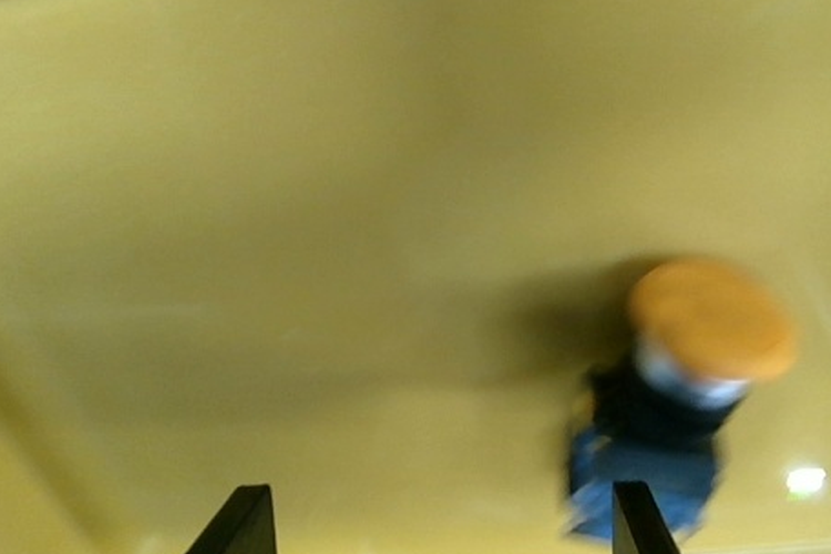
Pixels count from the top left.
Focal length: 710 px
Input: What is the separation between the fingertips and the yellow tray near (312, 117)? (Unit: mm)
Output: 96 mm
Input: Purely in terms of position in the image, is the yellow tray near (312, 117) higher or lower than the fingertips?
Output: higher
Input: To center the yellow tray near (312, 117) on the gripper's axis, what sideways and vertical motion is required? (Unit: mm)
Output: left 31 mm; up 90 mm
